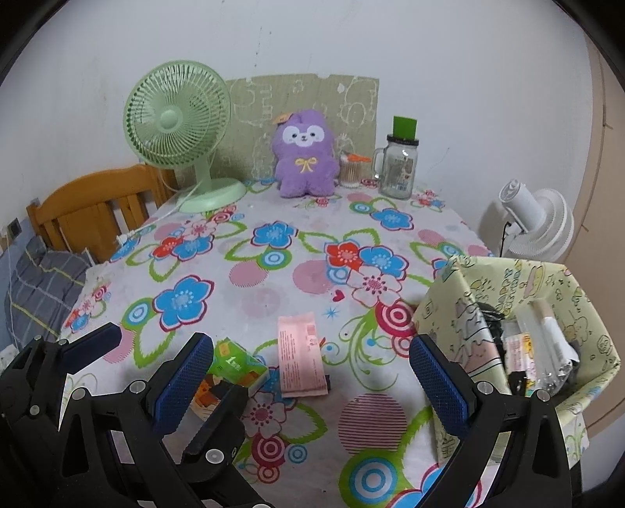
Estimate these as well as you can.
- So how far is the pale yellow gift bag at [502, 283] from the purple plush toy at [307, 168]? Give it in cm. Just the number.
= 41.1
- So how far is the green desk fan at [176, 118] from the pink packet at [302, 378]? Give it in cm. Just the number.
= 42.5
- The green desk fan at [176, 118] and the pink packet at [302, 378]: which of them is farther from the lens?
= green desk fan
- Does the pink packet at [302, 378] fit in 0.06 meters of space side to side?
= yes
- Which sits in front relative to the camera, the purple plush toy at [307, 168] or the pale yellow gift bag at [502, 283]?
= pale yellow gift bag
